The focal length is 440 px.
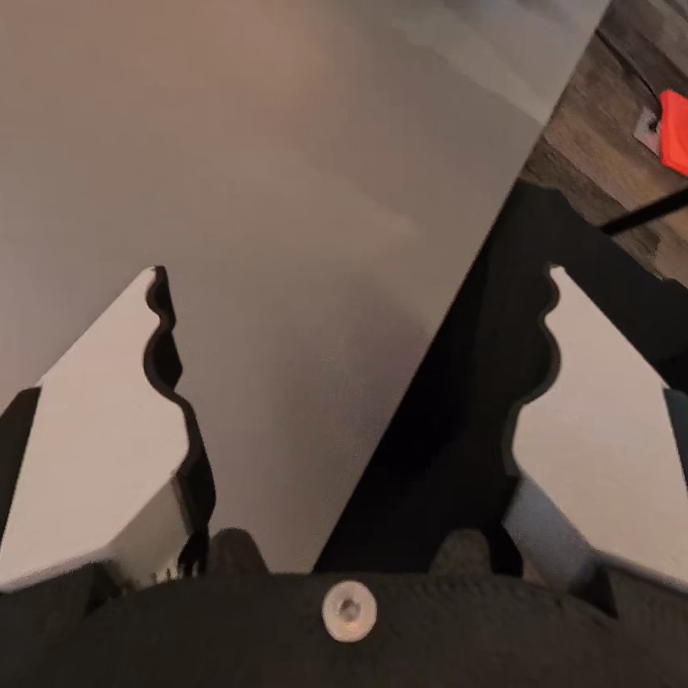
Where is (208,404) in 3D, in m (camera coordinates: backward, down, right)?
(-0.241, 0.030, -0.072)

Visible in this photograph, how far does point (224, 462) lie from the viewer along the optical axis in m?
0.240

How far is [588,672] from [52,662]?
5.4cm

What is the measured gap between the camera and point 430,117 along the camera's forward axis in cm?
31.2

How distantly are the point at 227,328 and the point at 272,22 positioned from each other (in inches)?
8.36

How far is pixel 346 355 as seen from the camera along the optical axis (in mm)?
268

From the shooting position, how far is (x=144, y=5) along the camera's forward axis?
257 mm

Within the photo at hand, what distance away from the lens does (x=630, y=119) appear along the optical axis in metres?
1.407

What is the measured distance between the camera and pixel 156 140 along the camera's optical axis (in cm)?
24.9

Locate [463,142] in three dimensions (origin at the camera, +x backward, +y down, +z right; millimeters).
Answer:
(-318, -153, 90)

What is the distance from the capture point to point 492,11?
347 mm

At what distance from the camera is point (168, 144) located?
0.252 meters

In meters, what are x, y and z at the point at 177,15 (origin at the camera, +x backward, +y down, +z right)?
(-0.262, -0.208, -0.105)

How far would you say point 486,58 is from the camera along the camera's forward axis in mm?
337
